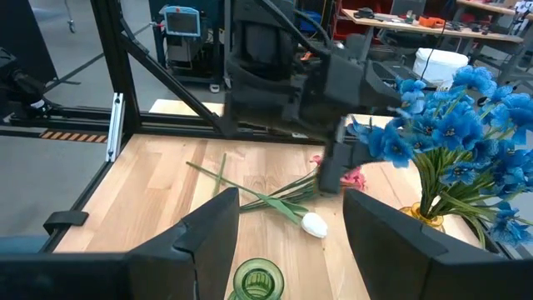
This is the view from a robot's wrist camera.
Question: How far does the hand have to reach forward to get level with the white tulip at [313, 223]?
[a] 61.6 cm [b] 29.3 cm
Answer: [b]

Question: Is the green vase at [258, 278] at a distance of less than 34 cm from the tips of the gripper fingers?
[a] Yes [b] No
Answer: [a]

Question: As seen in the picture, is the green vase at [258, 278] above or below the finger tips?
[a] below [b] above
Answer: [a]

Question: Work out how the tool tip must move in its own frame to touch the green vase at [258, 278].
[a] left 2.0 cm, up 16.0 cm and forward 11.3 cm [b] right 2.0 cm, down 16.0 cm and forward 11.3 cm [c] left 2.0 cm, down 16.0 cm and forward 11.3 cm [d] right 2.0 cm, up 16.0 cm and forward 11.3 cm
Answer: [c]

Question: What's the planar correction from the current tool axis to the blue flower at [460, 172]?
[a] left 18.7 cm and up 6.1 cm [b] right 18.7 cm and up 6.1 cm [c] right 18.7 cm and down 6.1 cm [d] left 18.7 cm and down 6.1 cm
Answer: [c]

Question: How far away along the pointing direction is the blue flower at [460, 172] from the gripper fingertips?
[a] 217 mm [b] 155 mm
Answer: [b]

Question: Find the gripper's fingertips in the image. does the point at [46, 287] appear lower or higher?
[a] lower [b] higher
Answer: [a]

